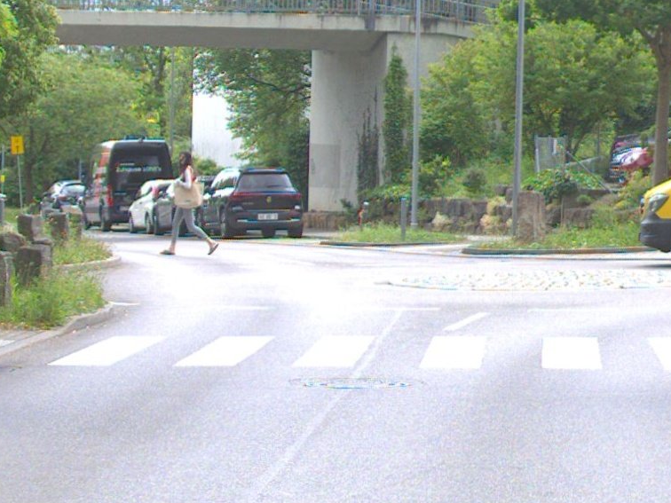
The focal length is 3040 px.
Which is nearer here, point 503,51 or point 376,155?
point 503,51

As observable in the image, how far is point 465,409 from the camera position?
2057 cm

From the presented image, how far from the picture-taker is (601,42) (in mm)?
66990

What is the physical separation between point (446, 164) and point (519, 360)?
45.4m

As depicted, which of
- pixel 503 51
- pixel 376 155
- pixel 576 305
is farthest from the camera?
pixel 376 155

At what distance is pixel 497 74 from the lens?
72.6 meters

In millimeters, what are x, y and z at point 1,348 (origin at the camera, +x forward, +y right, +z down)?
(25809, -2800, 808)

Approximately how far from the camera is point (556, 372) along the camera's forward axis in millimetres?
24102

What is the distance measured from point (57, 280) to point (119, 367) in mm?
7484

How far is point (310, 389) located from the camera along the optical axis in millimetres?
22356

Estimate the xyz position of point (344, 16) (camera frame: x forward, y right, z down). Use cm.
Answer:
(7644, 24, -585)

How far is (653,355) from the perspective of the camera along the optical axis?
25.9m

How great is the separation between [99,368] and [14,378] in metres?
1.29

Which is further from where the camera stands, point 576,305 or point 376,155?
point 376,155

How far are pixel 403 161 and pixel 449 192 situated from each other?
725cm

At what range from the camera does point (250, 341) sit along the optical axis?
27888 mm

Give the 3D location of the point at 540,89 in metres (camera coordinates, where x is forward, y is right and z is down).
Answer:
(67.68, 4.58, -3.60)

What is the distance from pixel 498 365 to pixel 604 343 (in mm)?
3096

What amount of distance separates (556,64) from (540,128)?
3.60 metres

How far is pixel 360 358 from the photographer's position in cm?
2533

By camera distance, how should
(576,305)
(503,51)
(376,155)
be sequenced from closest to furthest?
(576,305) < (503,51) < (376,155)

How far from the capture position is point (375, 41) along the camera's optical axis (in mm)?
77900
